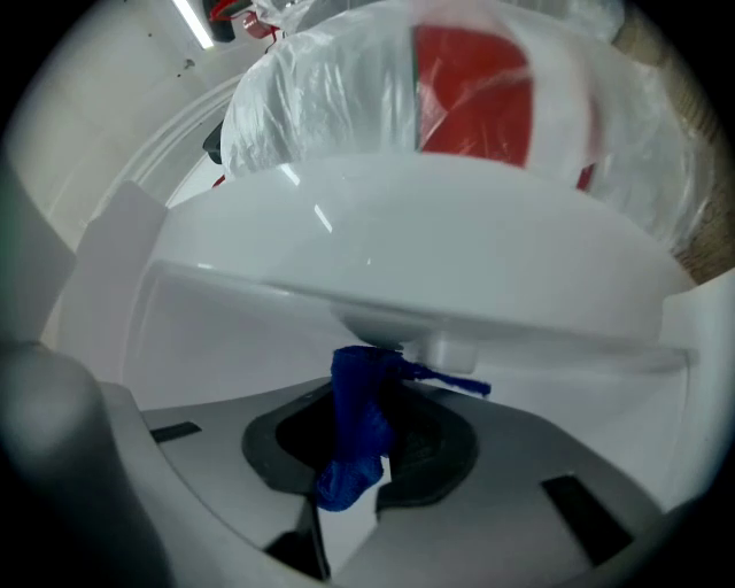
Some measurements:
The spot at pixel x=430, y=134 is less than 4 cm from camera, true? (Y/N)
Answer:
N
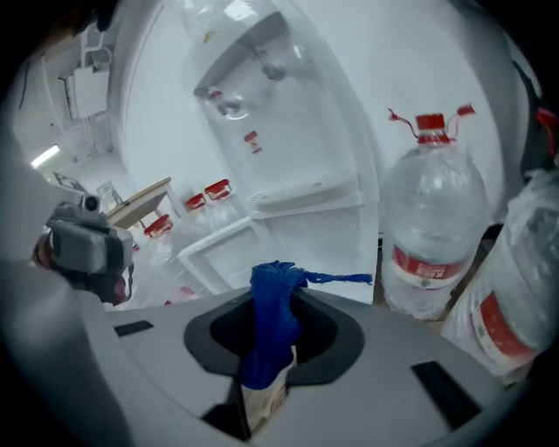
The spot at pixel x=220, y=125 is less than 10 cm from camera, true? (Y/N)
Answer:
N
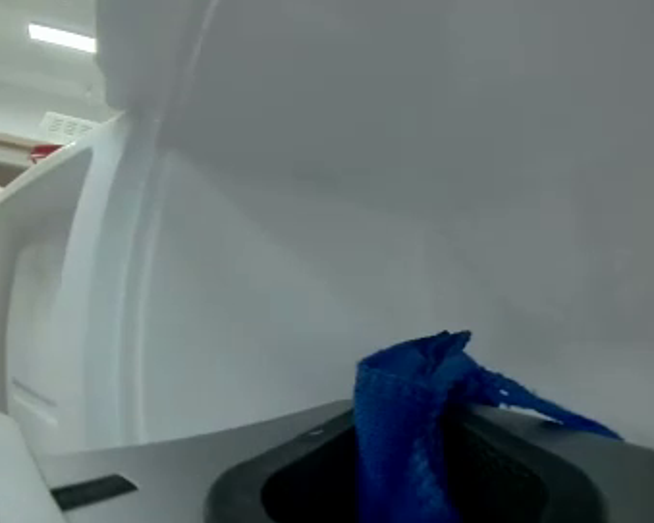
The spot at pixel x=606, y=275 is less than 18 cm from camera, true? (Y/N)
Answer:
Y
